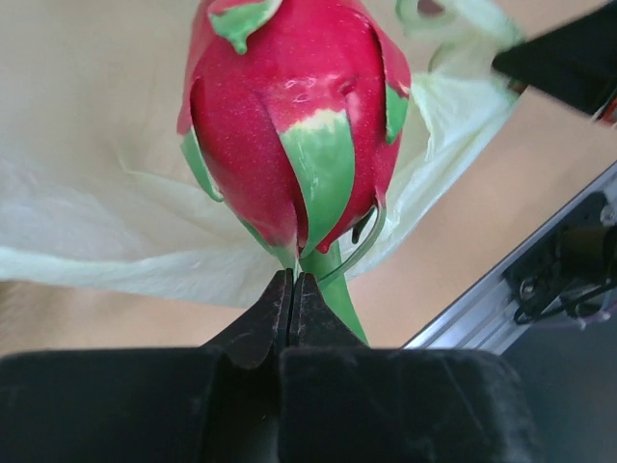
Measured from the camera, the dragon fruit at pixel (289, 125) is 12cm away.
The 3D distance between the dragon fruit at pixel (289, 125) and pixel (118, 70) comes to 26cm.
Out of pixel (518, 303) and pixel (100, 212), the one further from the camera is pixel (518, 303).
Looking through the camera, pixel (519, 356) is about 46cm away.
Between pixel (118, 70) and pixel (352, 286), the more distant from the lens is pixel (352, 286).
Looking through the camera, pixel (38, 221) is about 29cm away.
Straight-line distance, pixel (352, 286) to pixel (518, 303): 23cm.
